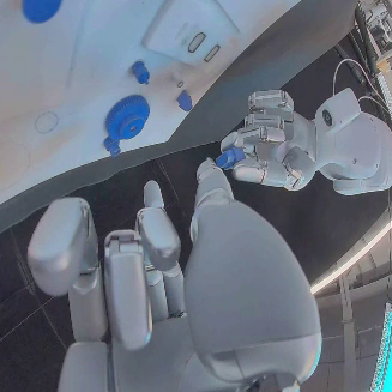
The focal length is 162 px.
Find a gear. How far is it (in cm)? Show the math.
Position in the image: (127, 118)
Opposite edges: (109, 137), (145, 100)
Apparent span = √((145 - 109)² + (137 - 100)²) = 52 px
True span ≈ 5.8 cm
Depth = focal length · true span / apparent span = 162 · 5.8 / 52 = 18.1 cm
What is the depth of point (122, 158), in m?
0.28
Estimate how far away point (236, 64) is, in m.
0.23
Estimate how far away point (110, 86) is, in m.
0.13
